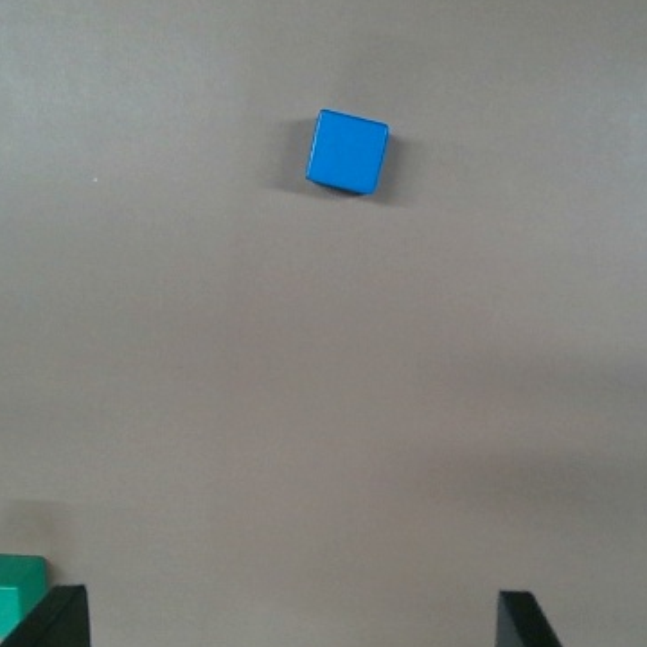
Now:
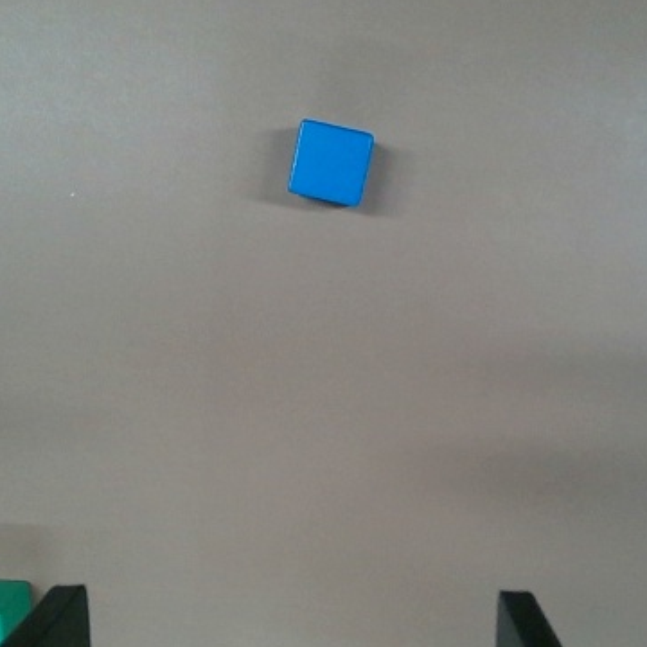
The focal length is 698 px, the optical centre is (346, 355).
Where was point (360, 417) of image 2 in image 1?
[370, 401]
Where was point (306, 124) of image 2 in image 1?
[324, 115]
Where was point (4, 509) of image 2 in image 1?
[22, 486]
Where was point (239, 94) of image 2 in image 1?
[259, 85]
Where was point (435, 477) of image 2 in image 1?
[442, 460]
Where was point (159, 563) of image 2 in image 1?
[171, 541]
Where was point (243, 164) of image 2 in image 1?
[262, 153]
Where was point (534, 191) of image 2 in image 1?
[542, 183]
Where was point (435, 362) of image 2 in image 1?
[444, 347]
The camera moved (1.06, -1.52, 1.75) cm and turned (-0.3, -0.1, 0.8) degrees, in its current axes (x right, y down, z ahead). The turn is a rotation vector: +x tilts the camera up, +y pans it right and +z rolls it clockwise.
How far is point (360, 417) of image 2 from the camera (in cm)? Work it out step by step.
In image 1: (370, 401)
Lens distortion: small
Corrected for the turn = (370, 401) rotated by (0.3, 0.1, -0.8) degrees = (372, 397)
Disparity in y = 397 - 417 = -20 px
Pixels from centre = 397 - 355 = 42 px
Depth = (focal length · move down - pixels from centre · move ahead) / disparity = (698 · (-1.52) - 42 · 1.75) / (-20) = (-1060.96 - 73.5) / (-20) = -1134.46 / (-20) = 56.7 cm
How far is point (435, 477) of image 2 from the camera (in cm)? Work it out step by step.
In image 1: (442, 460)
Lens distortion: small
Corrected for the turn = (442, 460) rotated by (0.3, 0.1, -0.8) degrees = (445, 455)
Disparity in y = 455 - 477 = -22 px
Pixels from centre = 455 - 355 = 100 px
Depth = (focal length · move down - pixels from centre · move ahead) / disparity = (698 · (-1.52) - 100 · 1.75) / (-22) = (-1060.96 - 175) / (-22) = -1235.96 / (-22) = 56.2 cm
